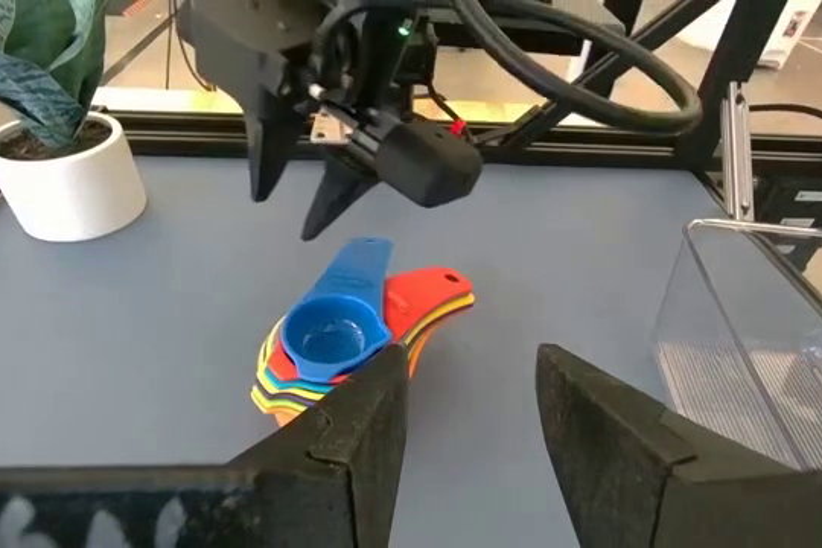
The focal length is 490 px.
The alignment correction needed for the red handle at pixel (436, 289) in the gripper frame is 7 mm to the left and 55 mm down.
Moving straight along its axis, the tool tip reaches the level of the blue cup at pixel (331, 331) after 158 mm.
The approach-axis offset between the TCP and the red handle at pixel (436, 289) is 187 mm.
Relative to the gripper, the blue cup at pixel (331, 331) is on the left.
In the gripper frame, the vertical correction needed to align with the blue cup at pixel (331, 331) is 69 mm down.
